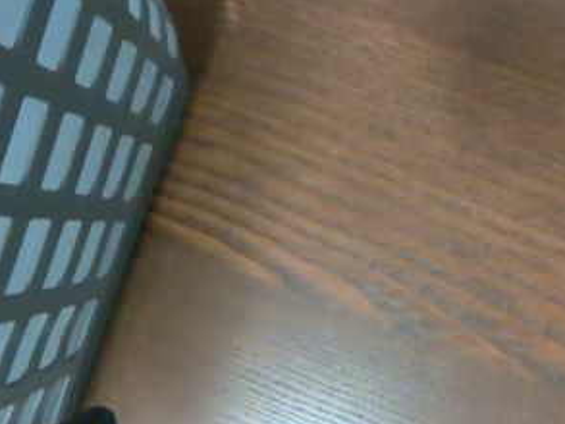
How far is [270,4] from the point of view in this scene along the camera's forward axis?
33.5 centimetres

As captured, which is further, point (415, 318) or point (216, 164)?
point (216, 164)

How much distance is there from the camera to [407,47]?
1.035 ft

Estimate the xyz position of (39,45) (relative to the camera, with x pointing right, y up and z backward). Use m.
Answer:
(-0.068, 0.047, -0.190)

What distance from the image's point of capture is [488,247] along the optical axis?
29.8 cm

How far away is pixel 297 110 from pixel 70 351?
0.515 ft

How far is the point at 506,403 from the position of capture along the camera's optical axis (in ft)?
0.95

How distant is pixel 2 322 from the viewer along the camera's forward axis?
0.726ft

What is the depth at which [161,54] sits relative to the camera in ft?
0.92

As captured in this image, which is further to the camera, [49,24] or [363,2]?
[363,2]

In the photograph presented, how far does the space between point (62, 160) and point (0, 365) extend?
0.07 meters

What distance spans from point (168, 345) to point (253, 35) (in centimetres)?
16.8

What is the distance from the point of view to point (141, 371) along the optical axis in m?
0.34

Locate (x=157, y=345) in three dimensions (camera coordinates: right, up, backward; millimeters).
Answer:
(-63, -69, -335)

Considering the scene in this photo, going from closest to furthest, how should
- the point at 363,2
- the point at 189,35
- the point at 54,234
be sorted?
the point at 54,234 → the point at 363,2 → the point at 189,35

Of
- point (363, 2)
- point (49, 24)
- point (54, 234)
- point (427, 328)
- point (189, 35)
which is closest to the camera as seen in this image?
point (49, 24)

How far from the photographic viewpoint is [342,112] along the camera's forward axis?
32.1 cm

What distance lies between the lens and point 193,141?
339mm

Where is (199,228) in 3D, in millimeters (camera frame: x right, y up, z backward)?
(-42, -9, -334)

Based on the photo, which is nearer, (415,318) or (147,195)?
(415,318)

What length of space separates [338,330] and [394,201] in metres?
0.07
